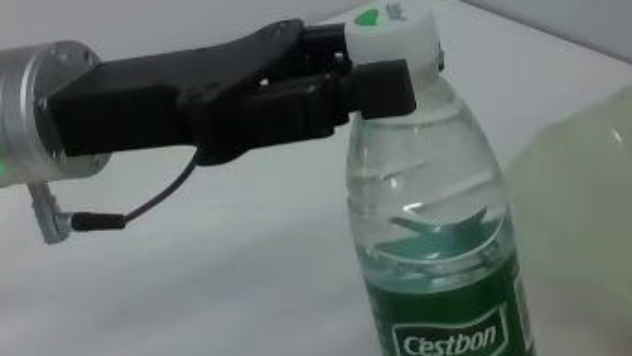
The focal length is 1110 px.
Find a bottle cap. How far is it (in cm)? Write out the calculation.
Position in the image: (389, 30)
Opposite edges: (346, 46), (436, 24)
Size in the image = √((436 − 346)² + (46 − 24)²) = 93 px
Real size ≈ 3.1 cm
Distance = focal length × real size ÷ size in the image = 1110 × 3.1 ÷ 93 = 37.0 cm
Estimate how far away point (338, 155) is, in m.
0.72
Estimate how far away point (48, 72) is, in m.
0.43
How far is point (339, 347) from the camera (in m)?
0.54
